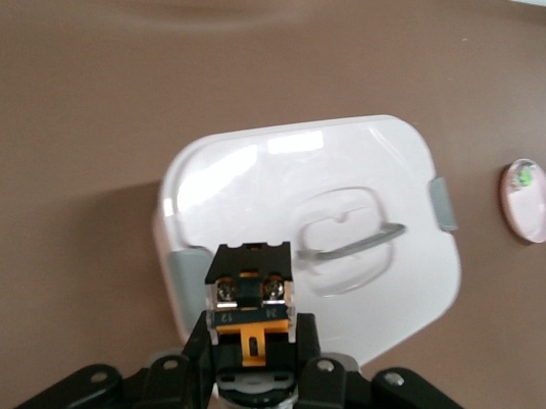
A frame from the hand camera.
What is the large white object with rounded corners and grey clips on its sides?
It appears to be a lidded storage container with a handle on top.

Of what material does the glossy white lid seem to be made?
The glossy white lid seems to be made of plastic.

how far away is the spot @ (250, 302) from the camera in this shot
~131 millimeters.

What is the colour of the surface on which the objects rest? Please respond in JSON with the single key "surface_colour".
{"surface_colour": "brown"}

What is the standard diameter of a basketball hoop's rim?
The rim of a standard basketball hoop has an inside diameter of 18 inches, or approximately 46 centimetres.

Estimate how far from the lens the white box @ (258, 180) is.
~342 millimeters.

